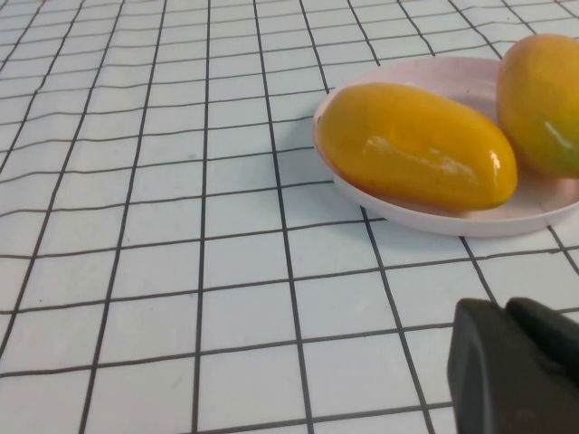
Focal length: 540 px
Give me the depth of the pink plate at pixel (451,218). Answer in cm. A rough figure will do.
28cm
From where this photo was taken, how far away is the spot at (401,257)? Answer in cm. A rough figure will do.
29cm
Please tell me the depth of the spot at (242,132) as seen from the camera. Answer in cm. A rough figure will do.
40cm
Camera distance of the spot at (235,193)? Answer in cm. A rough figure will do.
34cm
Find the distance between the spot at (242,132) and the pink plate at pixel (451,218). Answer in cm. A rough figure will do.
18cm
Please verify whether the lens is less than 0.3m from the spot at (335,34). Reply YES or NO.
NO
